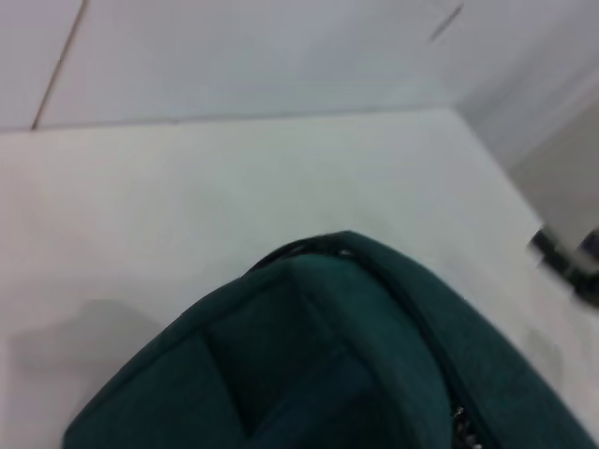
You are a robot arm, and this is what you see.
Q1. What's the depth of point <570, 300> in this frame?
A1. 71.4 cm

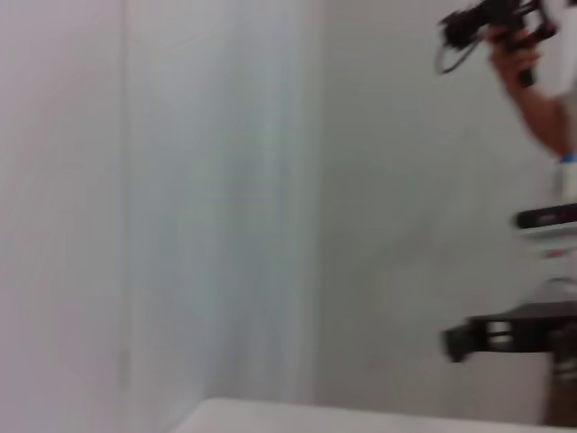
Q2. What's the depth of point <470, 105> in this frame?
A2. 168.6 cm

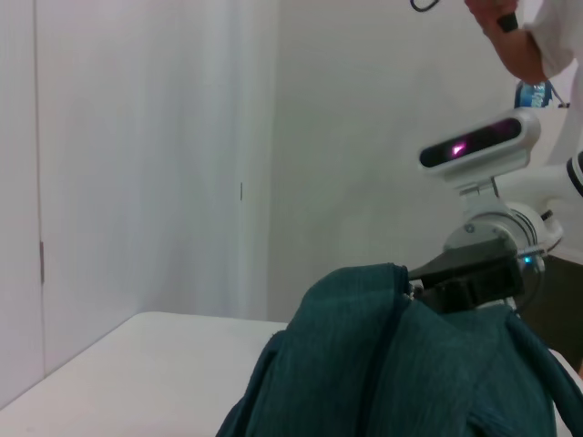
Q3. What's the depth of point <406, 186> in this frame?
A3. 170.2 cm

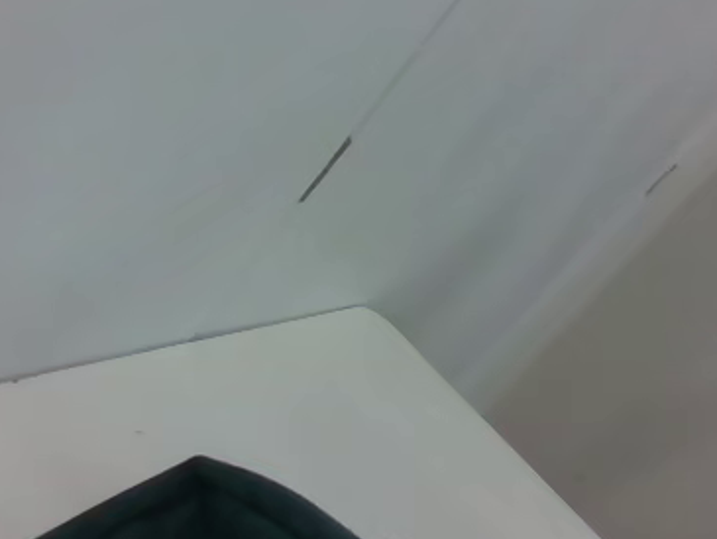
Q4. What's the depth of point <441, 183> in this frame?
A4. 77.9 cm

